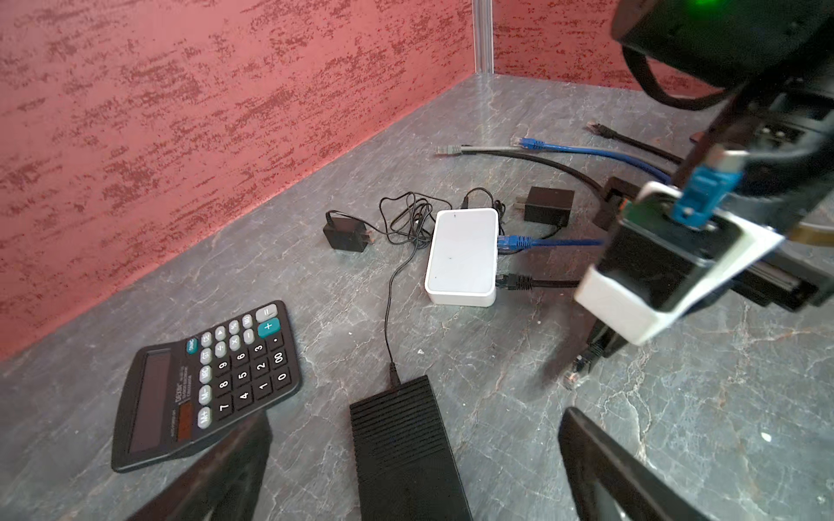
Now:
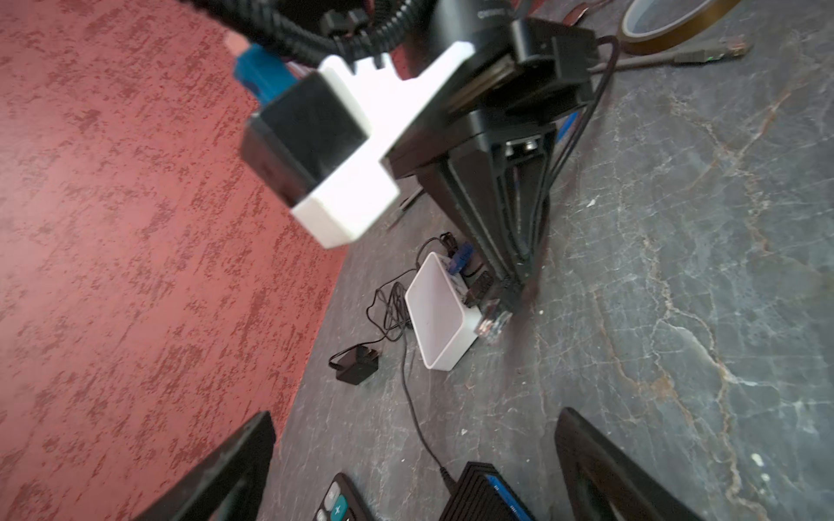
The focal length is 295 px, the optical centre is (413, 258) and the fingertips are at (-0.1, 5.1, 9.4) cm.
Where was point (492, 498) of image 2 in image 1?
[431, 411]
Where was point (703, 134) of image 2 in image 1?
[740, 308]
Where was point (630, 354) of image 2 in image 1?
[588, 396]
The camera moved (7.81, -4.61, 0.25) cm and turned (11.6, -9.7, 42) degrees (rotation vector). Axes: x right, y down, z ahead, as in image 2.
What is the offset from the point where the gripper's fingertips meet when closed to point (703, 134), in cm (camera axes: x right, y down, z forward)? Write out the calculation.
In image 1: (740, 308)
Lens distortion: small
Without the rotation = (740, 308) rotated by (-11.6, 9.7, -42) degrees = (817, 80)
Disparity in x = 817 − 703 = 114 px
Pixels from centre = 817 − 413 = 404 px
Depth = (focal length × move right − pixels from centre × move ahead) ÷ disparity = (295 × 7.81 − 404 × 0.25) ÷ 114 = (2303.95 − 101) ÷ 114 = 2202.95 ÷ 114 = 19.3 cm
Right of the camera ≈ 19.1 cm
Down from the camera ≈ -7.6 cm
Offset = (right, down, depth) − fingertips = (19.1, -7.6, 19.3) − (-0.1, 5.1, 9.4) = (19.2, -12.7, 9.9) cm
Between the fingers? no
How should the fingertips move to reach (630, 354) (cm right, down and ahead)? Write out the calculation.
In image 1: (588, 396)
Lens distortion: small, but non-square pixels can throw off triangulation
Depth ≈ 18.0 cm
Right of the camera ≈ 13.3 cm
Down from the camera ≈ 5.5 cm
Offset = (right, down, depth) − fingertips = (13.3, 5.5, 18.0) − (-0.1, 5.1, 9.4) = (13.4, 0.4, 8.6) cm
Between the fingers? no
